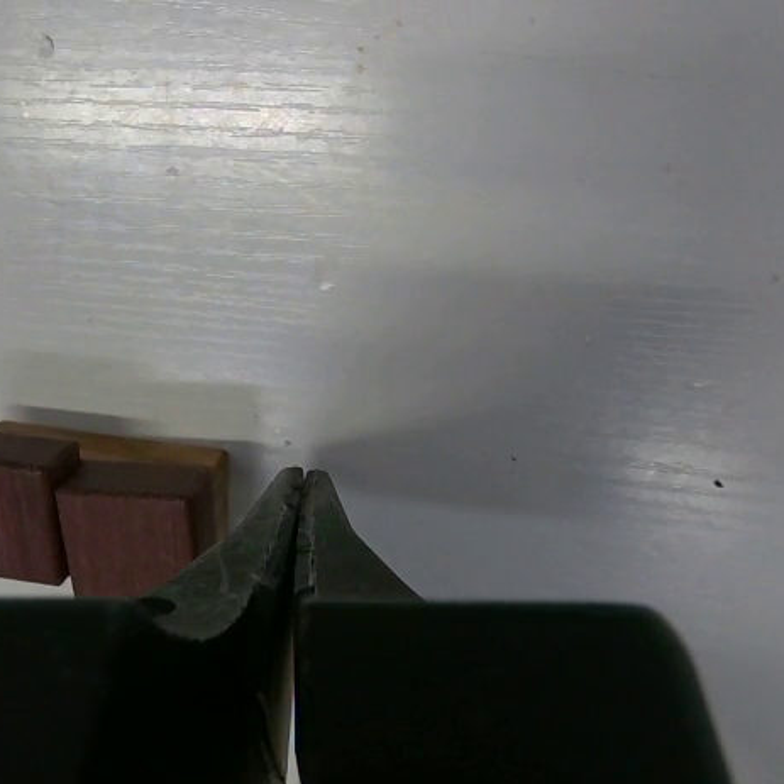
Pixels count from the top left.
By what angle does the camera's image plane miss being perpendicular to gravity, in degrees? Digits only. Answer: 21
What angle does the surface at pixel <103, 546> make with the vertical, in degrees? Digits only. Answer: 88
